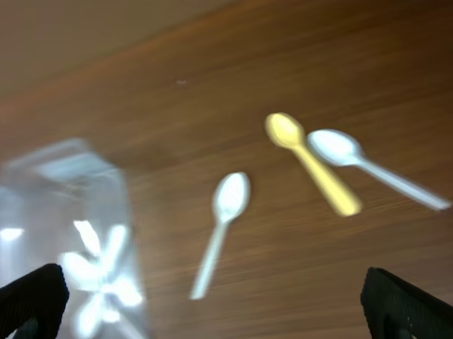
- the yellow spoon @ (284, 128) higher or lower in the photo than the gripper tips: higher
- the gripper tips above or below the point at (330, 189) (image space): below
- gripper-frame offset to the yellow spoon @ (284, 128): right by 3.7 inches, down by 2.0 inches, forward by 12.9 inches
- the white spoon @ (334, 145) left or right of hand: right
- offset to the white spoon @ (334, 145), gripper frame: right by 6.0 inches, down by 2.6 inches, forward by 11.7 inches
